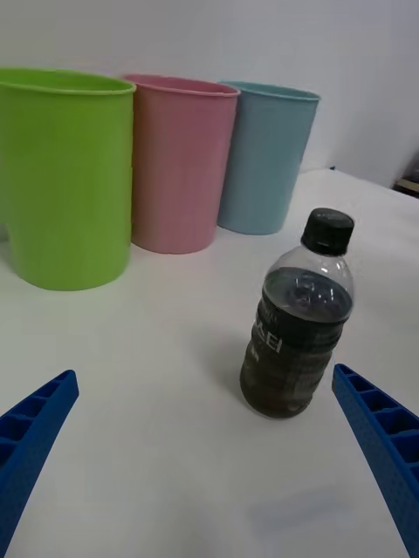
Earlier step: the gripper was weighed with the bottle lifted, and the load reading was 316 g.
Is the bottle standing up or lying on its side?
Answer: The bottle is standing upright.
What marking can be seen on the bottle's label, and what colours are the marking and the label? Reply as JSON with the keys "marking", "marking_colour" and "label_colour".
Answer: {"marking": "lettering", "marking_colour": "white", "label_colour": "black"}
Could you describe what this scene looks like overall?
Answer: A bottle of dark liquid stands on a white tabletop, with green, pink and blue bins lined up behind it. Two blue gripper fingers show at the left and right edges of the photo.
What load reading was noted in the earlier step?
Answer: The load reading was 316 g.
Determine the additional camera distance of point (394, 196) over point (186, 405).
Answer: 0.588 m
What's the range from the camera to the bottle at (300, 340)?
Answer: 0.249 m
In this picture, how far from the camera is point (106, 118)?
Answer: 0.333 m
